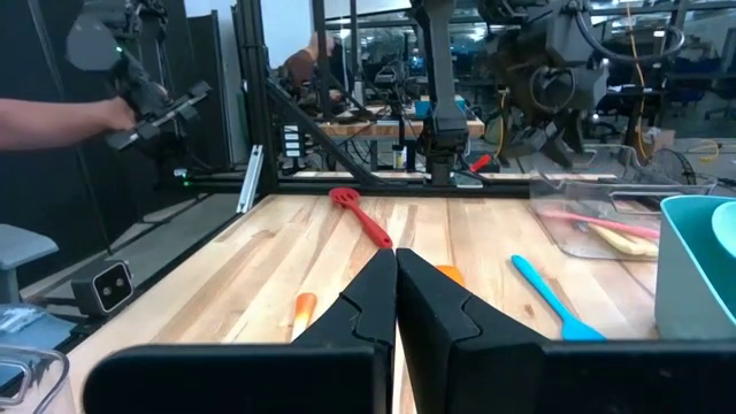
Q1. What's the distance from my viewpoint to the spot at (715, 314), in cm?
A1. Close to 20.9 centimetres.

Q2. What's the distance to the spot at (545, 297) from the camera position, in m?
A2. Close to 0.409 metres.

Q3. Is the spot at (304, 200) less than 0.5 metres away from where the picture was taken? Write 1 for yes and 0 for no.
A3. 0

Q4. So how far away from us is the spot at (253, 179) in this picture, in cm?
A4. It's roughly 74.0 centimetres from the lens.

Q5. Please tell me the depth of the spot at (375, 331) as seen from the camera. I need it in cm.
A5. 6.2 centimetres or so.

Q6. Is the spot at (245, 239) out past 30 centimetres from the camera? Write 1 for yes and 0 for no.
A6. 1

